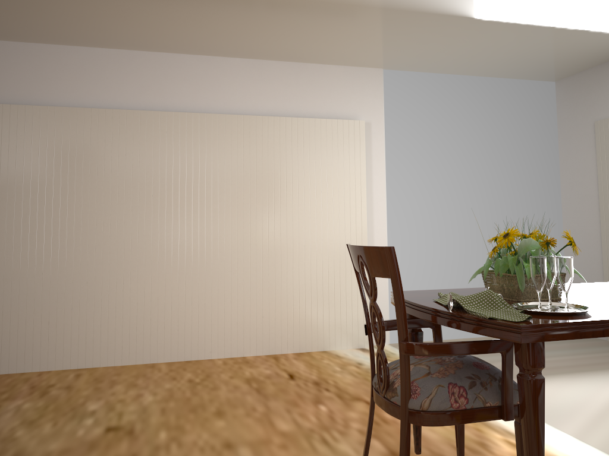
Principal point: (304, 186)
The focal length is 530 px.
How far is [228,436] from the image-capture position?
8.38 ft

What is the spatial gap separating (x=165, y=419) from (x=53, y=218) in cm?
187

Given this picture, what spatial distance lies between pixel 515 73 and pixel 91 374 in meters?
4.42

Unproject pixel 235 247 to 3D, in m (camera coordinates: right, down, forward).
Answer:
(-0.55, 0.50, 4.22)

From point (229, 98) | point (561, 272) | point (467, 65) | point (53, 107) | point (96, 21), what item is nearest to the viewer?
point (561, 272)

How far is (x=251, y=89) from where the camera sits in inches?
175

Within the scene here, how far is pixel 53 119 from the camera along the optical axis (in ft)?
13.0

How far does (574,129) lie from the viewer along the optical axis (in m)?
5.01

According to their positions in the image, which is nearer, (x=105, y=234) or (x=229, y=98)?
(x=105, y=234)

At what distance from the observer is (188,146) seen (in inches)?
165

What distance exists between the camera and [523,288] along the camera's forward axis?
158 centimetres

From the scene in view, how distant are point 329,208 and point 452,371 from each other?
3014 mm

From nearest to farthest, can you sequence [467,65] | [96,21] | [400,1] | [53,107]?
[400,1], [96,21], [53,107], [467,65]

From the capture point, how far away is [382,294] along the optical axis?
180 inches

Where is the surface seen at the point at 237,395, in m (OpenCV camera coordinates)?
(-0.40, 1.27, 3.18)

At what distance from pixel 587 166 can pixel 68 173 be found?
447 centimetres

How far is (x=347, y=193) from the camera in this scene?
4505 millimetres

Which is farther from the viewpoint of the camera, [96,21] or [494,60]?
[494,60]

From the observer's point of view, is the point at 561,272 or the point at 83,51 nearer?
the point at 561,272

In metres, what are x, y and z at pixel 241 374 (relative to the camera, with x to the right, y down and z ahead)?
(-0.44, 1.31, 3.65)

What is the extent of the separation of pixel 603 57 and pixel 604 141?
2.37 feet

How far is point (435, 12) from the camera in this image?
3.54m

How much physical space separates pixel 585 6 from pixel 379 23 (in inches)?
53.2
